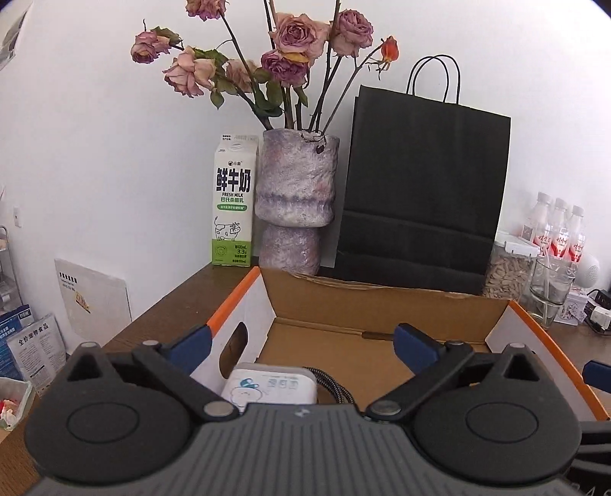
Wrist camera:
[request] Tell me the width of the milk carton seen at [233, 202] in the real world.
[reply] about 2.8 inches
[request] Which sits in front relative to the camera, the white packet seen at [273, 387] or the open cardboard box seen at [382, 305]?
[reply] the white packet
[request] How far off is the black paper bag seen at [424, 190] from whoever took this picture?
[reply] about 15.5 inches
[request] Estimate depth: the milk carton seen at [233, 202].
[reply] about 18.4 inches
